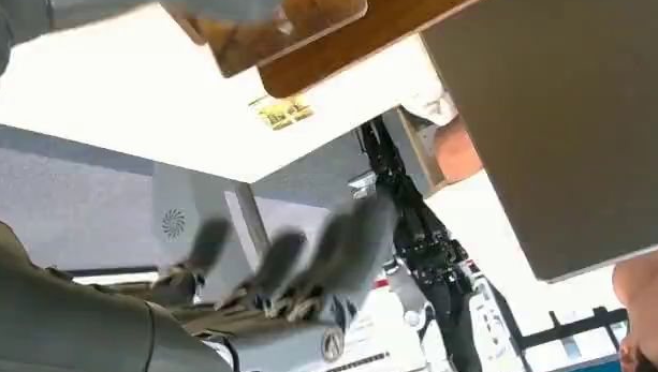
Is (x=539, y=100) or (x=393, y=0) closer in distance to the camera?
(x=393, y=0)

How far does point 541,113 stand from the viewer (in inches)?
10.28

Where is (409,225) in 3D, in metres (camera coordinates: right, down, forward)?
(0.358, 0.181, 2.113)

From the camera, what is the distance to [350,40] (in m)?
0.178

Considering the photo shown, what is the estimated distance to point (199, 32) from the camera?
0.162 metres

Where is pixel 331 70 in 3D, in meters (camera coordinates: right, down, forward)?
(0.000, -0.044, 0.179)

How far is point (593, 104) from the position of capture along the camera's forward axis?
0.251 meters

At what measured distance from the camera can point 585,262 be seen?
22.2cm

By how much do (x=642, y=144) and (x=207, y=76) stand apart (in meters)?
0.314

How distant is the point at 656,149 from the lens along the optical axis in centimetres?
22.9

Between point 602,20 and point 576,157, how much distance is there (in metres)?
0.083

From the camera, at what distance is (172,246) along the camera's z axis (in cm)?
146.2

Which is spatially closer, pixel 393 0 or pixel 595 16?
pixel 393 0

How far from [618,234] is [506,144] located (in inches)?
2.82

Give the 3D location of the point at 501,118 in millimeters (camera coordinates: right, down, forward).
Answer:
(96, -38, 269)

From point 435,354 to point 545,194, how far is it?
173.2cm

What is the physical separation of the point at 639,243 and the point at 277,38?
0.183 meters

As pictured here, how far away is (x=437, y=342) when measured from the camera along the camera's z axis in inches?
71.83

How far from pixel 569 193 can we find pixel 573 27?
0.331ft

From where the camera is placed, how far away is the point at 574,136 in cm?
24.8
